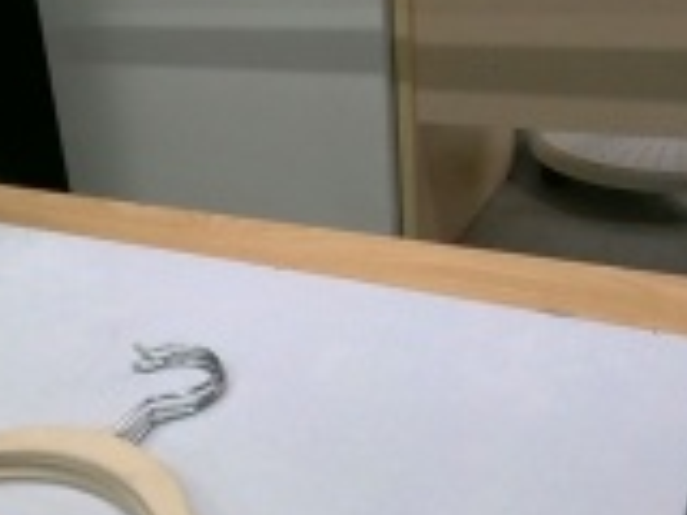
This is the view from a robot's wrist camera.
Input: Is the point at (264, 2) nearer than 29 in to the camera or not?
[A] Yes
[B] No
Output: [B]
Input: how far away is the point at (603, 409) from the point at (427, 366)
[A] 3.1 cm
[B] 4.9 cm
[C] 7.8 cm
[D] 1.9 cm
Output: [C]
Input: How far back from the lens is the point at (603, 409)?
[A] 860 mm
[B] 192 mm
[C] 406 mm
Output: [C]
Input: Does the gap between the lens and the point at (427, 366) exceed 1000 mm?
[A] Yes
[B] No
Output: [B]
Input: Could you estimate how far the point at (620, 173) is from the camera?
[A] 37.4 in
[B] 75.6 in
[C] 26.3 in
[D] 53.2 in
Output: [B]
